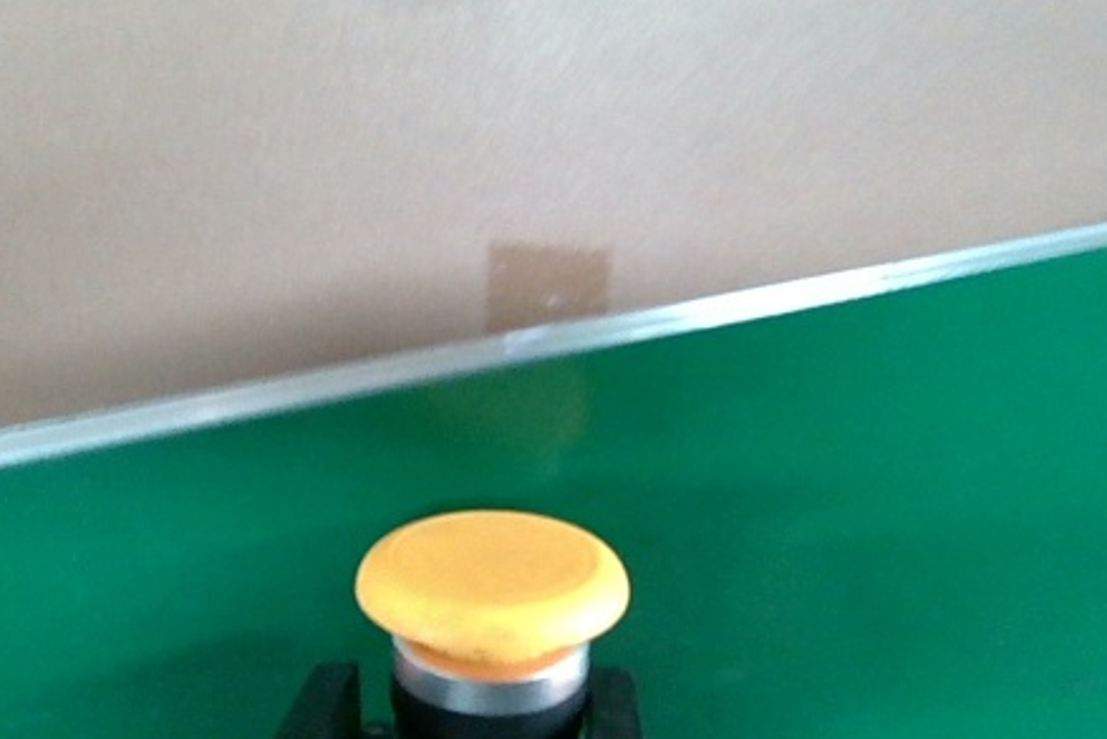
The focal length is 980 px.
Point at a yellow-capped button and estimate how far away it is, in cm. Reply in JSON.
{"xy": [498, 593], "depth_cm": 13.3}
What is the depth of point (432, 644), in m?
0.131
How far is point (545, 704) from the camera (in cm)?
13.4
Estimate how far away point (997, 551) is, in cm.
17.4
